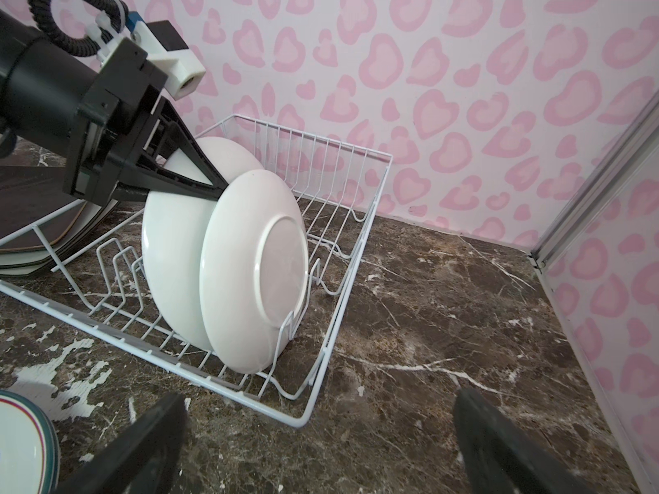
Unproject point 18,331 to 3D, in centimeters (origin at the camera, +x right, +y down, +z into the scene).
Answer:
(-36.2, 9.2, 30.6)

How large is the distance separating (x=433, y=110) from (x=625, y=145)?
29.2cm

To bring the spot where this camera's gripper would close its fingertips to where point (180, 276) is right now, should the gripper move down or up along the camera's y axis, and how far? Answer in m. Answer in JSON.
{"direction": "up", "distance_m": 0.030}

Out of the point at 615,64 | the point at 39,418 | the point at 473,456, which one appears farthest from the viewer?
the point at 615,64

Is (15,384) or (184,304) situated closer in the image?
(184,304)

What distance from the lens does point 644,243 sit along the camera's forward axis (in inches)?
16.76

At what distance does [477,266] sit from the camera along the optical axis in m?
0.51

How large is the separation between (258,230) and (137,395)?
0.702ft

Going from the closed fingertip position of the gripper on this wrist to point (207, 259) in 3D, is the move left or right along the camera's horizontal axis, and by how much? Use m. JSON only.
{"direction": "left", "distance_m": 0.084}

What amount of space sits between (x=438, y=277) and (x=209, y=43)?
1.824ft

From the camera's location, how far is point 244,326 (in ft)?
0.75

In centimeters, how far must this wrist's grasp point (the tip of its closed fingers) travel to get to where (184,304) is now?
15.6

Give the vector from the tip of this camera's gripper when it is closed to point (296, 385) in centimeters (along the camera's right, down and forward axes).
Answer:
(-3.4, 9.8, 22.1)

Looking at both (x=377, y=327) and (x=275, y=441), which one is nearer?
(x=275, y=441)

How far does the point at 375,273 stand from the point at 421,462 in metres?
0.24

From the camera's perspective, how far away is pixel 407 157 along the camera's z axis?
1.764ft

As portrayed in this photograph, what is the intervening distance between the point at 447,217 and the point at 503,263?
0.13 metres

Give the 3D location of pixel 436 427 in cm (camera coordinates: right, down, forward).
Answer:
(11.7, 18.5, 30.6)

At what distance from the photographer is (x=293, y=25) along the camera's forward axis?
0.45 m

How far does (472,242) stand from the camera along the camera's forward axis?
1.833 feet

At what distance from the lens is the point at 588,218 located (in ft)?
1.69

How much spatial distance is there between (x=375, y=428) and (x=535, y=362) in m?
0.25

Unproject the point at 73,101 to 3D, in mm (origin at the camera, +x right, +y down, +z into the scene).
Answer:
(-150, -80, 156)

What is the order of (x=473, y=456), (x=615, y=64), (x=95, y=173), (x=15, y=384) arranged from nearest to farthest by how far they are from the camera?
(x=473, y=456), (x=95, y=173), (x=15, y=384), (x=615, y=64)

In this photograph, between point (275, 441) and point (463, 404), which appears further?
point (275, 441)

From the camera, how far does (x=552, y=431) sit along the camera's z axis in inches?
12.76

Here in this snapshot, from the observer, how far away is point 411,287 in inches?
17.65
